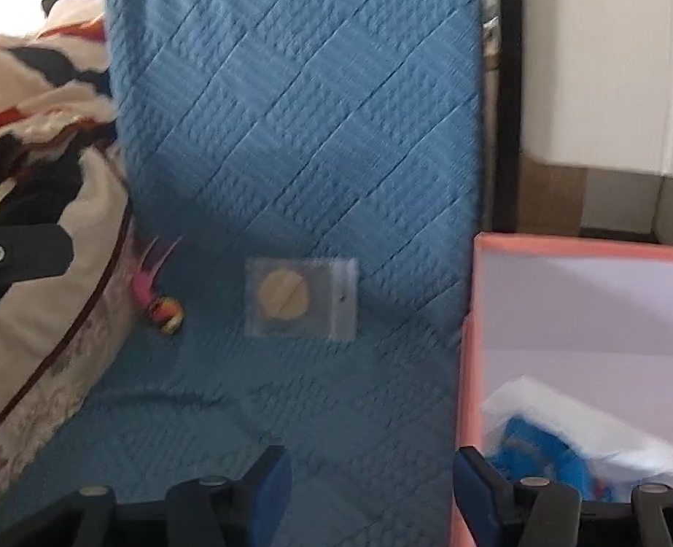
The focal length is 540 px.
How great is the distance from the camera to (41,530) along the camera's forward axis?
0.235 feet

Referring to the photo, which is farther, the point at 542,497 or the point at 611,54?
the point at 611,54

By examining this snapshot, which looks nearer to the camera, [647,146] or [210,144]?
[647,146]

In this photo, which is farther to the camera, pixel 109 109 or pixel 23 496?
pixel 109 109

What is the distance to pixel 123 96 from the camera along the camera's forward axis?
1.592ft

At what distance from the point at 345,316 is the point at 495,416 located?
9.54 inches

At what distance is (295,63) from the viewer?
44.3 centimetres

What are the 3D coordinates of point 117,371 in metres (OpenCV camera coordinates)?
(-0.219, 0.092, 0.499)

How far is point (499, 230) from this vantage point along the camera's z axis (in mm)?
450

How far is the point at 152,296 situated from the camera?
55.4cm

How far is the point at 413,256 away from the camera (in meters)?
0.493

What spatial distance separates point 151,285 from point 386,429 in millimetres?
303

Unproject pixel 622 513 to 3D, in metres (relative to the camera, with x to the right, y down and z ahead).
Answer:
(0.050, 0.041, 0.078)

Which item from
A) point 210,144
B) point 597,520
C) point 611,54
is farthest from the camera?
point 210,144

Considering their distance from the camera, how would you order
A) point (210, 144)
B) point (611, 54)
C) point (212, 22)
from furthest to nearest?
1. point (210, 144)
2. point (212, 22)
3. point (611, 54)

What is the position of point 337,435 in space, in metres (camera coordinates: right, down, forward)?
(0.000, 0.129, 0.417)

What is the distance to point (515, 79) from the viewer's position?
0.394 metres

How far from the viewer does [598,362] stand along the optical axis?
1.513 feet

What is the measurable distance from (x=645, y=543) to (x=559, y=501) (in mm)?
20

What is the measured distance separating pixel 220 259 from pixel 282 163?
127 mm

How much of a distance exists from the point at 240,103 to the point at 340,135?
0.322 feet

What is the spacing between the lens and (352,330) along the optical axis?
1.719 ft

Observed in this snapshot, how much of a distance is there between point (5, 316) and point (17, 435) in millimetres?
103
